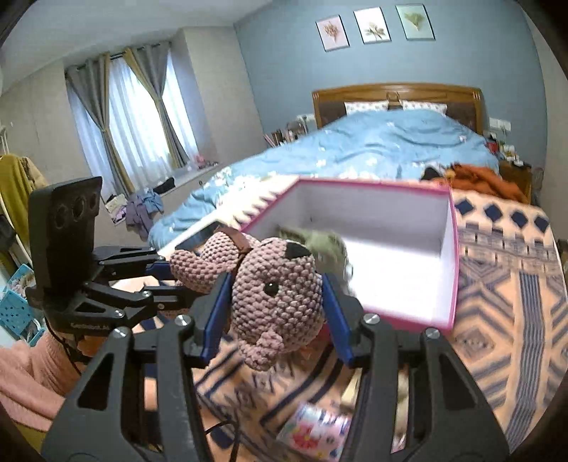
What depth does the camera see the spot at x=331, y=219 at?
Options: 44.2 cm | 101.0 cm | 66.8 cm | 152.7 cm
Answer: 44.2 cm
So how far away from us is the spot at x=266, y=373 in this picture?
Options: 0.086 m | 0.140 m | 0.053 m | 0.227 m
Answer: 0.227 m
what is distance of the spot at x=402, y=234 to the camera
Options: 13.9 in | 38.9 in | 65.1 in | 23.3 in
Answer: 13.9 in
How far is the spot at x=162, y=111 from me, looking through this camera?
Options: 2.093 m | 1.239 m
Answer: 2.093 m
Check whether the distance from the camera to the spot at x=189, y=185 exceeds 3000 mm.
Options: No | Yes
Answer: No
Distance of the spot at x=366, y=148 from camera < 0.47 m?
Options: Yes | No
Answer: No
